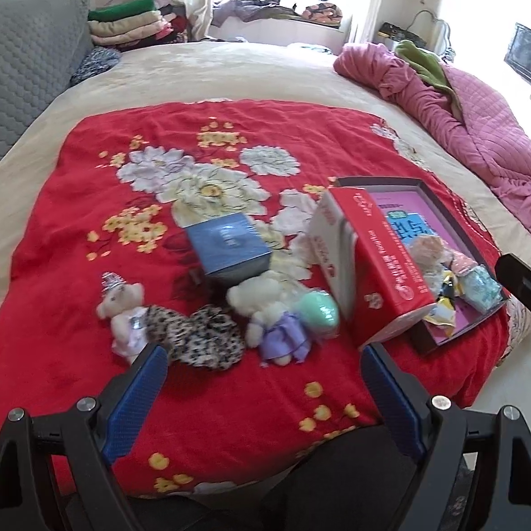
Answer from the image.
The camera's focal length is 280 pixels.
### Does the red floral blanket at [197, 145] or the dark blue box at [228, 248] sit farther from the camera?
The red floral blanket.

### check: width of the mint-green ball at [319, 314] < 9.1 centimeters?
Yes.

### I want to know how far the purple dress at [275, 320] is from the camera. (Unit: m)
0.278 meters.

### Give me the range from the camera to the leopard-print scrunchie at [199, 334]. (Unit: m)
0.250 meters.

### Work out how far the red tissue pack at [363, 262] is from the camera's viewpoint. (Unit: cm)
27.4 centimeters.

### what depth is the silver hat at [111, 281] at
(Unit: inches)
10.7 inches.

